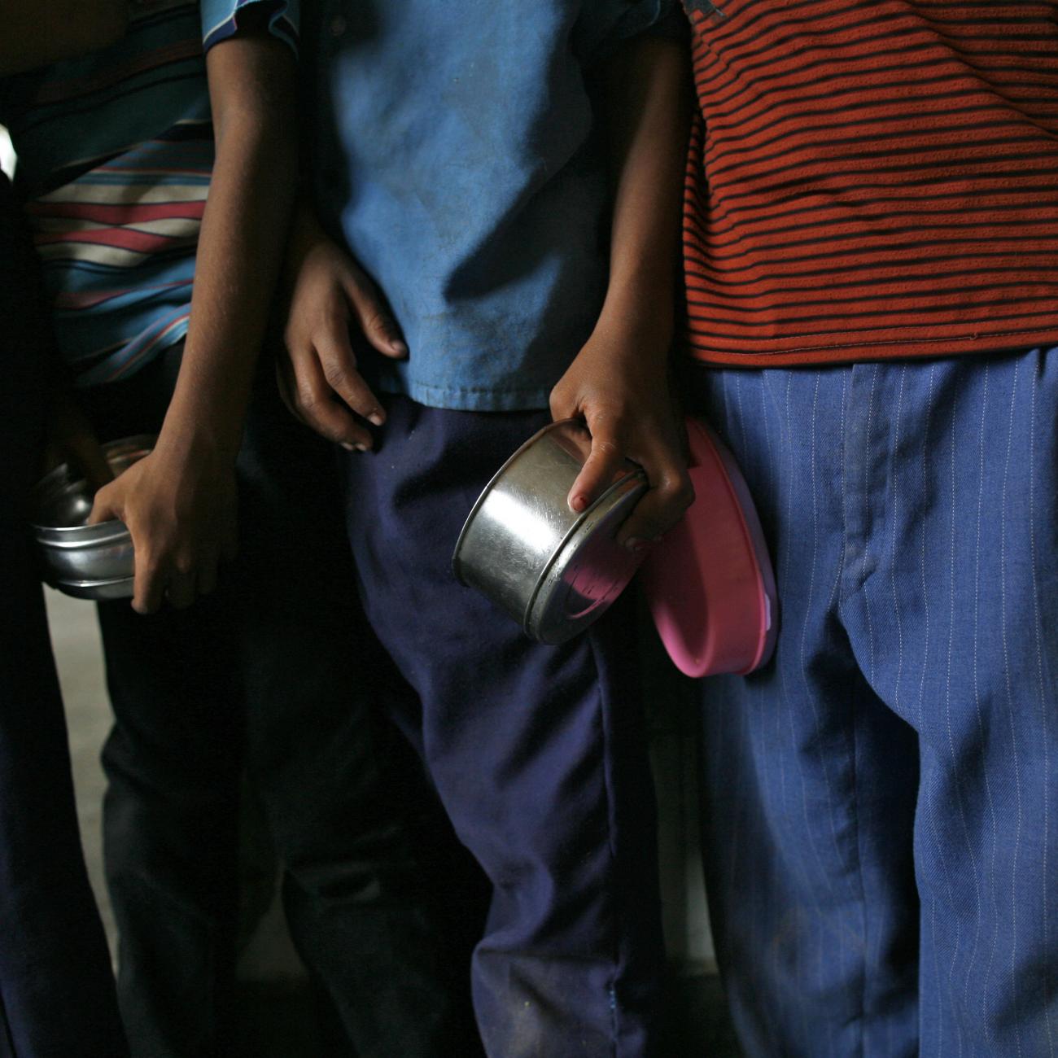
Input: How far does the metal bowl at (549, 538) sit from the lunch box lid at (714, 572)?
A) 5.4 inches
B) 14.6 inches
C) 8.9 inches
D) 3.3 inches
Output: A
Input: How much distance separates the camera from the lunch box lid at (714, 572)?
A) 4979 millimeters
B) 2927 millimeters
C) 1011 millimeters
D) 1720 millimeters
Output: C
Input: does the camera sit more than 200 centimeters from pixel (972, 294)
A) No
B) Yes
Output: A
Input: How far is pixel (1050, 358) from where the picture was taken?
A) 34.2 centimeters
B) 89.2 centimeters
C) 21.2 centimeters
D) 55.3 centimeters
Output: B
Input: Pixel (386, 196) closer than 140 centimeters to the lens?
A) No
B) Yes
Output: B
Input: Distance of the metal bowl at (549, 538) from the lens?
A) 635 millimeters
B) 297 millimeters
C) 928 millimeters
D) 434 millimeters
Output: C
